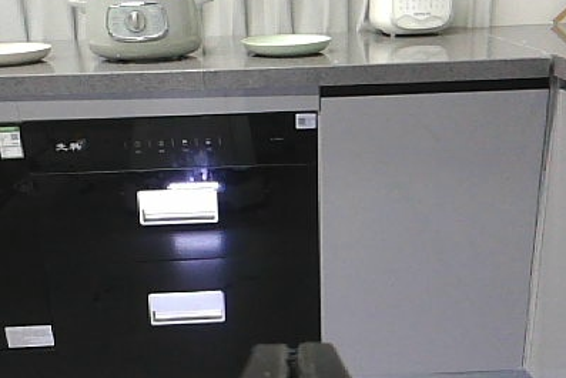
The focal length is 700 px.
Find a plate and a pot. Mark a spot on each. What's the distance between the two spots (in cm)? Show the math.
Plate: pixel (20, 52), depth ≈ 145.9 cm
Pot: pixel (147, 26), depth ≈ 140.5 cm
Offset in the image plane ≈ 27.7 cm
Depth offset = 145.9 - 140.5 = 5.4 cm
Total distance = √(offset in the image plane² + depth offset²) = √(27.7² + 5.4²) = 28.2 cm
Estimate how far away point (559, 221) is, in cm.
139.8
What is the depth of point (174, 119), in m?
1.392
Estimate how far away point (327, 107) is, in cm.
139.5
